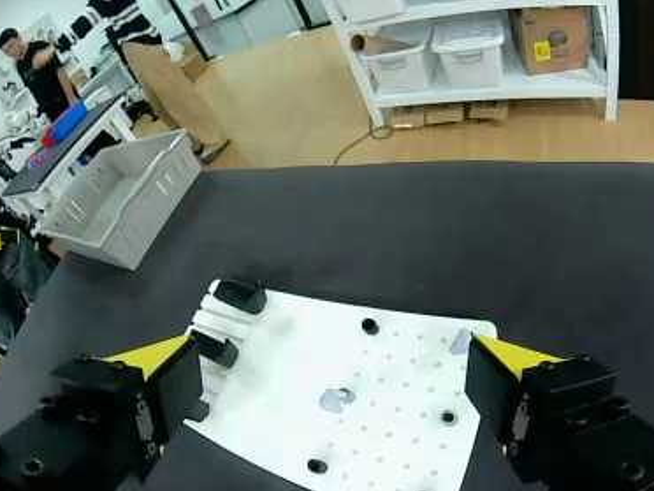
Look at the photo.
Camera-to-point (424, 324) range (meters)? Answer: Roughly 0.28 m
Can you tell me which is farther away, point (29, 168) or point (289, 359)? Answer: Point (29, 168)
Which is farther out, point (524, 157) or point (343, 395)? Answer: Point (524, 157)
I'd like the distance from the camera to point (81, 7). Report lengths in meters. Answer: Roughly 3.01 m
